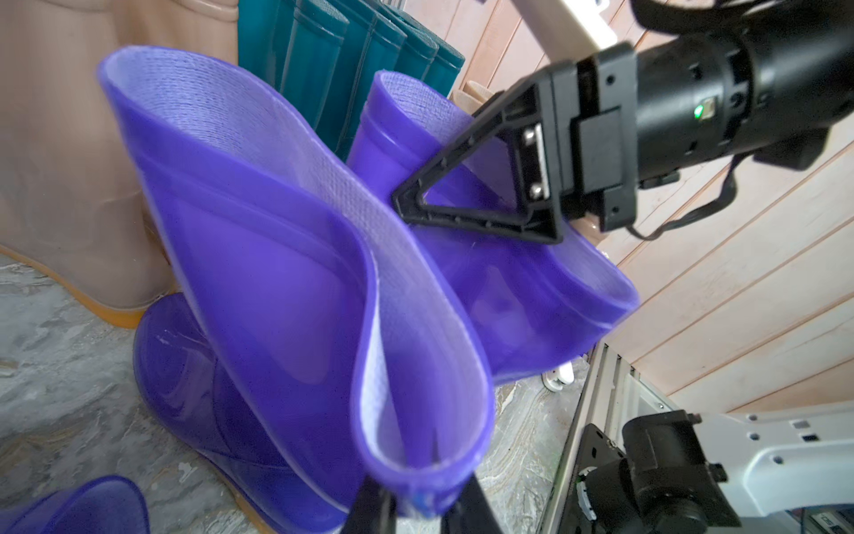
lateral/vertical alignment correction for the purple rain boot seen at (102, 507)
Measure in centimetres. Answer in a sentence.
For a straight-on approach to the purple rain boot seen at (102, 507), shift the end effector 11.5 centimeters left and 3.2 centimeters down.
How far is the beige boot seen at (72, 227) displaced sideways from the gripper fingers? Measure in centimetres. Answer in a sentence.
The side offset from the fingertips to the beige boot seen at (72, 227) works out to 25.1 centimeters left.
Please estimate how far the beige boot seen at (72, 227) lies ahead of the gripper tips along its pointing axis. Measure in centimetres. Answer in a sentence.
The forward distance from the fingertips along the tool axis to the beige boot seen at (72, 227) is 14.5 centimeters.
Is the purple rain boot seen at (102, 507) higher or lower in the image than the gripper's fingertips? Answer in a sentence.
In the image, the purple rain boot seen at (102, 507) appears lower than the gripper's fingertips.
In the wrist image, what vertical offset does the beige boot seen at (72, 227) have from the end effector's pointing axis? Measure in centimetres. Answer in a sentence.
Seen from the wrist camera, the beige boot seen at (72, 227) sits off the gripper axis vertically, at 1.9 centimeters up.
